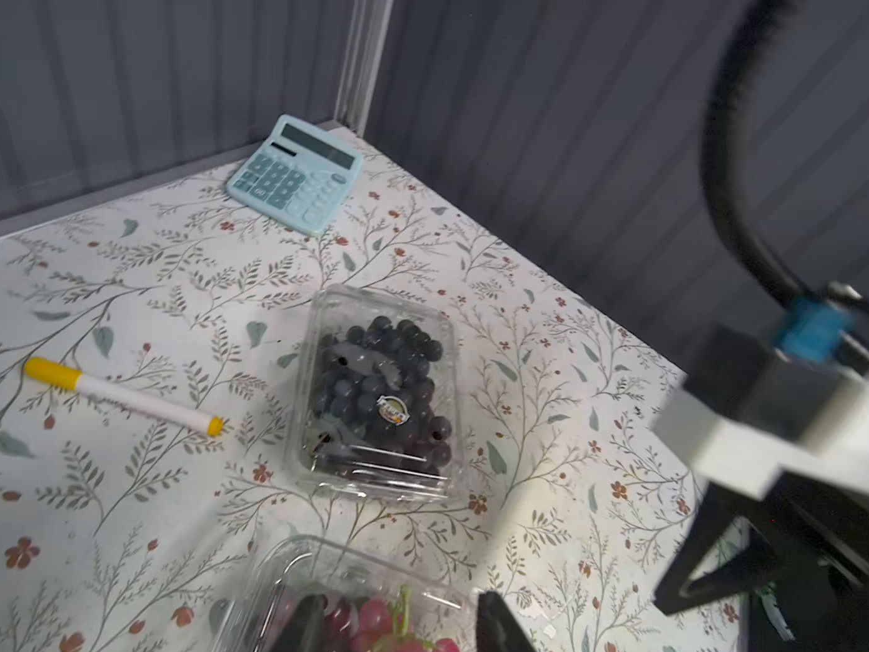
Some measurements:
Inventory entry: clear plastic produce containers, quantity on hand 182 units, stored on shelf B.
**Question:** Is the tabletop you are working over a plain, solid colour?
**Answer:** No, it has a floral and leafy pattern.

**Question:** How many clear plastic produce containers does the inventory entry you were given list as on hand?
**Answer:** The entry lists 182 units on hand.

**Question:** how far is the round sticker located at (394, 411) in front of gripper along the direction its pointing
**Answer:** 7.8 inches or so.

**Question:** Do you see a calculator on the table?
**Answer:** Yes, there is a light blue calculator near the back corner of the table.

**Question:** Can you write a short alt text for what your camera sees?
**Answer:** Two clear containers of grapes, a marker and a light blue calculator sit on a floral-patterned table beneath a robot gripper.

